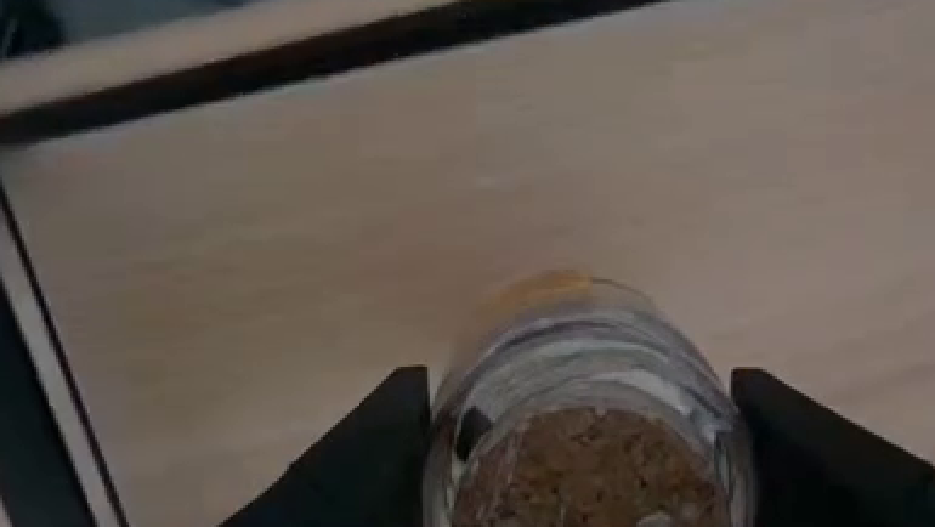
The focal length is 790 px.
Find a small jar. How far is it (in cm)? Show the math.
Position in the image: (586, 484)
Edges: (431, 441), (753, 490)
Span in pixels = sqrt((753 - 431)**2 + (490 - 441)**2) = 326 px
Actual span ~ 3.5 cm
Distance from the camera = focal length * actual span / span in pixels = 790 * 3.5 / 326 = 8.5 cm
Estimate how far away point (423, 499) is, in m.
0.081
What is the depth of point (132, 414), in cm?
15.1
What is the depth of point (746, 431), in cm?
8.8
